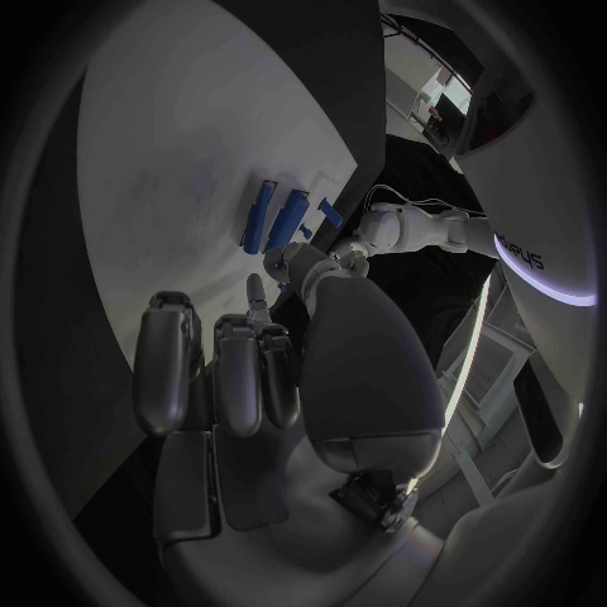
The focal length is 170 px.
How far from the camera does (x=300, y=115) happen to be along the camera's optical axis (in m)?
0.105

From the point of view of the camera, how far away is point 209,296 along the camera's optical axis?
0.529ft

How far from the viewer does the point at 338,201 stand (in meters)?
0.367

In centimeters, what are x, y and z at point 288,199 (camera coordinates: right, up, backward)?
(-0.9, 7.8, -14.9)

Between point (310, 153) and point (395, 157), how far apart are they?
54.39 inches

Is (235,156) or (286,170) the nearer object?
(235,156)

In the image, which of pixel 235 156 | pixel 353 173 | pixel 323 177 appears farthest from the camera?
pixel 353 173

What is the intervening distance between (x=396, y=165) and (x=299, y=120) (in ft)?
4.555

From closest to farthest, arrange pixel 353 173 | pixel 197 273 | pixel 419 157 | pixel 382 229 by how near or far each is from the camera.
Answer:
pixel 197 273 → pixel 353 173 → pixel 382 229 → pixel 419 157

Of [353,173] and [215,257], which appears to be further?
[353,173]

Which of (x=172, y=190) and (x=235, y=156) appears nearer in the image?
(x=172, y=190)

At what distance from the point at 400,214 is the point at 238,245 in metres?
0.450

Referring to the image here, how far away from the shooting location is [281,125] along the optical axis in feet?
0.330

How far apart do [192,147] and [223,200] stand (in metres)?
0.045

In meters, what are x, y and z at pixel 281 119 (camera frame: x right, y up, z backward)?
(-0.013, 0.107, -0.096)

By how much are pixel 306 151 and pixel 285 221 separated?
0.064m

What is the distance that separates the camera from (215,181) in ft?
0.302

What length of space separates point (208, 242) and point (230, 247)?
0.107 ft

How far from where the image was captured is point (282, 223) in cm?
16.1

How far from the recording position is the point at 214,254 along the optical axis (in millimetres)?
140

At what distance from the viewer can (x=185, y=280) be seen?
124 mm

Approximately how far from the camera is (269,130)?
3.81 inches

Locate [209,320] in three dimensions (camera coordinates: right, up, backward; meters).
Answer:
(-0.106, -0.017, -0.184)
